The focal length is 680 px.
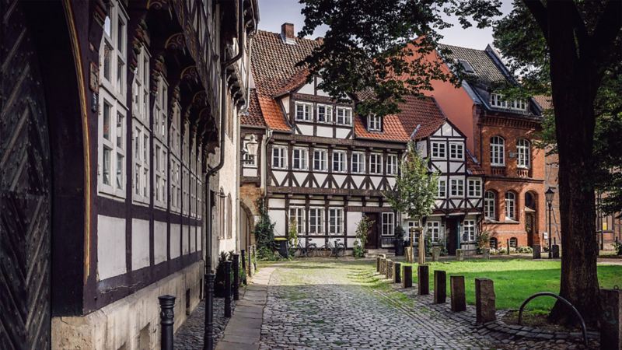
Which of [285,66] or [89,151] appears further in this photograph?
[285,66]

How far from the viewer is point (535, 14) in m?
11.3

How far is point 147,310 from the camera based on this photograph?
707cm

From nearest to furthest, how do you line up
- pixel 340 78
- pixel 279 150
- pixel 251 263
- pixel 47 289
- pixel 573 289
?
pixel 47 289, pixel 573 289, pixel 340 78, pixel 251 263, pixel 279 150

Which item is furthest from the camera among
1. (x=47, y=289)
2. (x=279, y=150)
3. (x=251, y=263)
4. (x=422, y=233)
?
(x=279, y=150)

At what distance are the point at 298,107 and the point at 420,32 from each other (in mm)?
21803

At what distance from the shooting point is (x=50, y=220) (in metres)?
4.47

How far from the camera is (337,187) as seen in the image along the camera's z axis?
118ft

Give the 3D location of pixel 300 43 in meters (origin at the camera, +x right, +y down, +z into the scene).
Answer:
(-0.64, -7.97, 41.66)

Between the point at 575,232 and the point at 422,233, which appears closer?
the point at 575,232

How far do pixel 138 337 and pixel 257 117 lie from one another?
27.4 meters

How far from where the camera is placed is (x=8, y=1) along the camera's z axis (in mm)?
3668

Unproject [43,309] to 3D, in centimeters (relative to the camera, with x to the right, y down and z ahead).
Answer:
(-171, 87, 439)

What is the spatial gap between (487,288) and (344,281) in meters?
10.2

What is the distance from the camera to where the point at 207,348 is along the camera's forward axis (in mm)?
8320

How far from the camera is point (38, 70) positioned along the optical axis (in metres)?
4.26

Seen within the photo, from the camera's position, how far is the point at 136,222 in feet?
22.1

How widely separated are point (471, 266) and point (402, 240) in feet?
34.4

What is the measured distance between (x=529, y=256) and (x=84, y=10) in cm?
3661

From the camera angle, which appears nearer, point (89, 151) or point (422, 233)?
point (89, 151)

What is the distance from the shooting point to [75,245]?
4.50 m

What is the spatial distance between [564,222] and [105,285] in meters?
7.62

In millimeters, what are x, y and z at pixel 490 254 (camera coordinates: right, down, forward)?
(10645, 4713, 40500)
